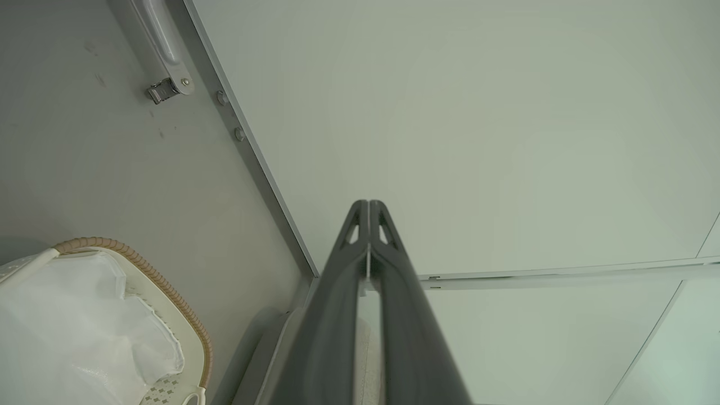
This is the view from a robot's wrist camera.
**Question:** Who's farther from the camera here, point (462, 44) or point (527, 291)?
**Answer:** That would be point (527, 291).

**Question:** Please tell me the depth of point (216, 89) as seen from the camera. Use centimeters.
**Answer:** Depth: 68.9 cm.

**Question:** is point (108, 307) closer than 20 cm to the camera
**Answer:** no

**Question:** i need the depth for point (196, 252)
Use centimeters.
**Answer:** That's 57.9 cm.

